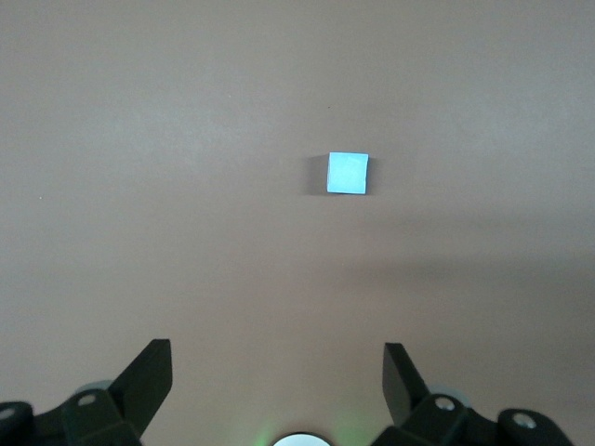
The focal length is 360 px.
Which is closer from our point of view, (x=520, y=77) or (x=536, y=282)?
(x=520, y=77)

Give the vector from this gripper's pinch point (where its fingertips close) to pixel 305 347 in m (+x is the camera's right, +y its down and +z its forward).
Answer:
(0.020, 0.162, 0.502)

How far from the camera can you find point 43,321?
670 mm

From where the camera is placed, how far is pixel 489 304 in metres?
0.644

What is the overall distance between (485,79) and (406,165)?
188 millimetres

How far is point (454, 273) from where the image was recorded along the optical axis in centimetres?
63.8

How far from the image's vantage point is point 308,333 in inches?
26.04

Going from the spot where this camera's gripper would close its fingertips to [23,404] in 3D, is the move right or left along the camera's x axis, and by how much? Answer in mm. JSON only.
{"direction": "left", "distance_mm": 75}

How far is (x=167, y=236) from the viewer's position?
641 mm

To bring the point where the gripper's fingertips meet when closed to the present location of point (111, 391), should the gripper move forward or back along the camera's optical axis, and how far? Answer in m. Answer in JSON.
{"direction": "back", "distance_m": 0.049}

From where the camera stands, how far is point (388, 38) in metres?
0.584

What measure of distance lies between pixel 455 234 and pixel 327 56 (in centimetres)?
37.3

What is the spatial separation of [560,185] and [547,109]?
13.1cm

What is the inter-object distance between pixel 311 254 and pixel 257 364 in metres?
0.235

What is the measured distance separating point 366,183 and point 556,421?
578 mm

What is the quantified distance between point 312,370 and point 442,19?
64.4 centimetres

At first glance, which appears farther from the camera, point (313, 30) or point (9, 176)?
point (9, 176)

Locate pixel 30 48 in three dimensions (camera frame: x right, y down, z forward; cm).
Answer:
(-45.3, -29.9, 60.0)

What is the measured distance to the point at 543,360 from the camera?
657mm

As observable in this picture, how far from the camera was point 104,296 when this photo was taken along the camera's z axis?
26.01 inches

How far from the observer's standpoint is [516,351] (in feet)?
2.151

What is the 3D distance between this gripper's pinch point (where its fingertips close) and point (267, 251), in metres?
0.480

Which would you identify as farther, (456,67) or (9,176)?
(9,176)

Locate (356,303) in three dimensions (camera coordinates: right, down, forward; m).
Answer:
(0.101, 0.138, 0.651)

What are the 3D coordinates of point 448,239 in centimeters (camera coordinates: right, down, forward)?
(26.0, 2.1, 63.0)
